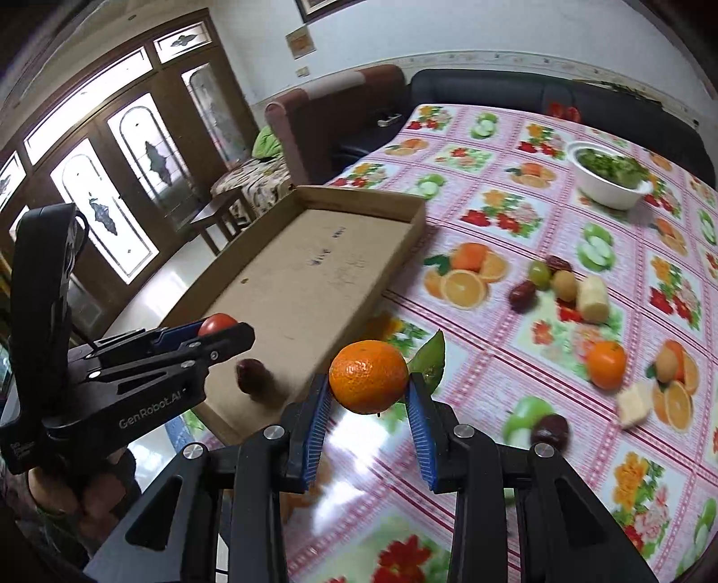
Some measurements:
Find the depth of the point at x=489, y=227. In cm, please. 28.8 cm
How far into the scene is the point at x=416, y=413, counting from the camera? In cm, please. 9.7 cm
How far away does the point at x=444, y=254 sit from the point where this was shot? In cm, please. 27.7 cm
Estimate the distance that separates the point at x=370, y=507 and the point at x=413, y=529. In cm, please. 3.2 cm
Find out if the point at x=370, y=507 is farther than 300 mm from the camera No
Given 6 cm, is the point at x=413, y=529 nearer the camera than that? No
